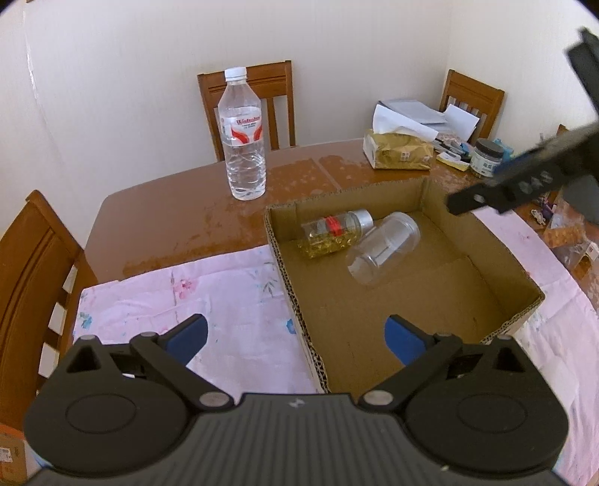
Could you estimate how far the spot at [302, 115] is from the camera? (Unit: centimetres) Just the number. 117.6
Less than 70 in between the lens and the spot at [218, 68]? Yes.
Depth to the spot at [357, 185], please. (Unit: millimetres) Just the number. 489
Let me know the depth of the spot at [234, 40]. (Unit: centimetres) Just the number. 84.9
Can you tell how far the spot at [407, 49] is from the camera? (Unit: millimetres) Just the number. 1048
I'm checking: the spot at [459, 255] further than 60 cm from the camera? No.
